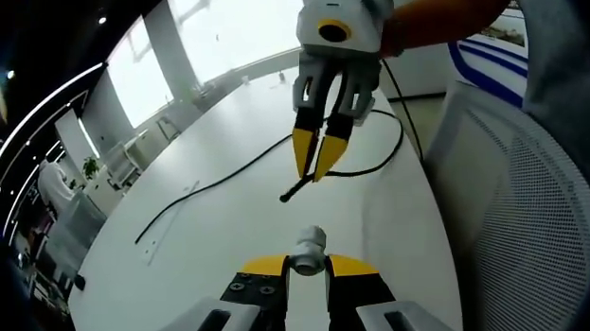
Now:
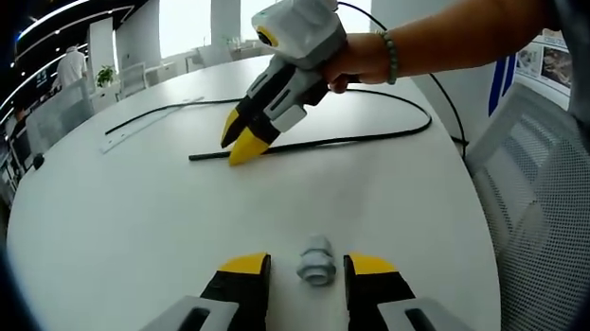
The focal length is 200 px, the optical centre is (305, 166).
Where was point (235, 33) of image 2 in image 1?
[192, 80]
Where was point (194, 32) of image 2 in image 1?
[154, 93]
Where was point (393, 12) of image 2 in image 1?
hidden
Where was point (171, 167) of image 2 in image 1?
[213, 262]
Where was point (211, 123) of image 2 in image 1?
[220, 211]
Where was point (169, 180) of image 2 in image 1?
[217, 273]
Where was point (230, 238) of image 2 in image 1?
hidden
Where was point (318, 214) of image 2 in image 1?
hidden
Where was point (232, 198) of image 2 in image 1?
hidden
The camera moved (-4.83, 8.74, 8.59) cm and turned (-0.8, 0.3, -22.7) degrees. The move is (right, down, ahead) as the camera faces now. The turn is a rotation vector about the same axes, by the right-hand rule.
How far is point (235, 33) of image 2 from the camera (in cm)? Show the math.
Same point in image 1: (192, 80)
Lens distortion: too large to triangulate
Depth by eye ≈ 257.5 cm
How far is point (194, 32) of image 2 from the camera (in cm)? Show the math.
Same point in image 1: (154, 93)
Lens distortion: too large to triangulate
Depth by eye ≈ 282.8 cm
